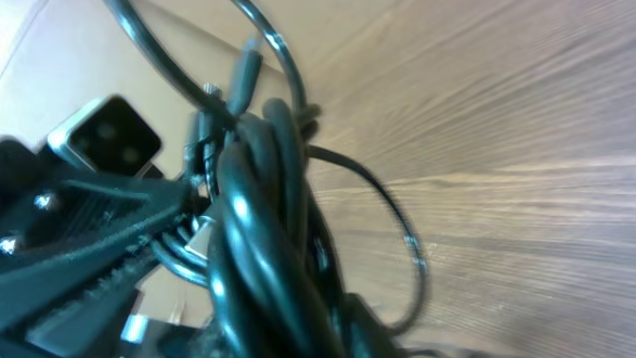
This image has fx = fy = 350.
the surface at (7, 111) range from camera - 32.0 inches
the surface at (491, 41) range from camera - 16.8 inches
the surface at (14, 34) range from camera - 32.2 inches
the surface at (614, 318) range from camera - 9.5 inches
the surface at (335, 212) range from camera - 23.5 inches
the surface at (542, 190) range from camera - 12.3 inches
viewer distance to the surface at (247, 38) - 37.5 inches
d(the surface at (614, 318), the surface at (335, 212)) - 15.6 inches
